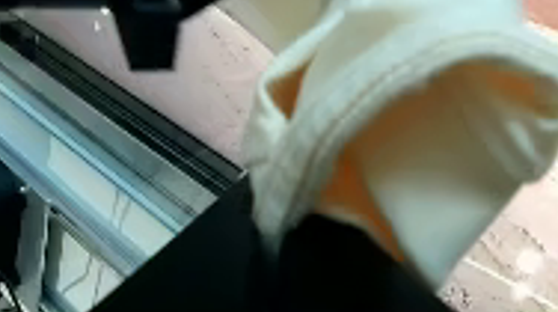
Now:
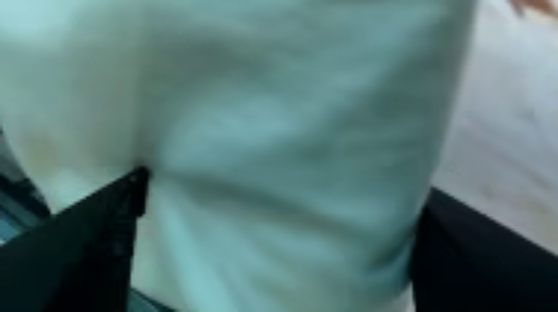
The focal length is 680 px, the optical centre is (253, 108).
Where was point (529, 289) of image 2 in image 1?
on the gripper
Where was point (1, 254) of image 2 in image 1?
on the gripper
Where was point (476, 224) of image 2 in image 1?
on the gripper
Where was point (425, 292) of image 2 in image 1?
on the gripper
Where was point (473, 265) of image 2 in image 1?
on the gripper
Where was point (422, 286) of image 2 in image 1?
on the gripper
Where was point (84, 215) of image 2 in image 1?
on the gripper
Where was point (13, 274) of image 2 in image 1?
on the gripper
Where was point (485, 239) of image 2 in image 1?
on the gripper
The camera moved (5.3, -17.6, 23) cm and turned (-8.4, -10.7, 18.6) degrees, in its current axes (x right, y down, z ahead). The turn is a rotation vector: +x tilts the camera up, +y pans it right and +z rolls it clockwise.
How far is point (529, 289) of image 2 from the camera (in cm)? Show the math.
Same point in image 1: it moves with the camera, so can't triangulate
Depth by eye ≈ 10.7 cm
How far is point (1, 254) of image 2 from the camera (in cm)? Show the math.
Same point in image 1: it moves with the camera, so can't triangulate
Depth by eye ≈ 11.7 cm
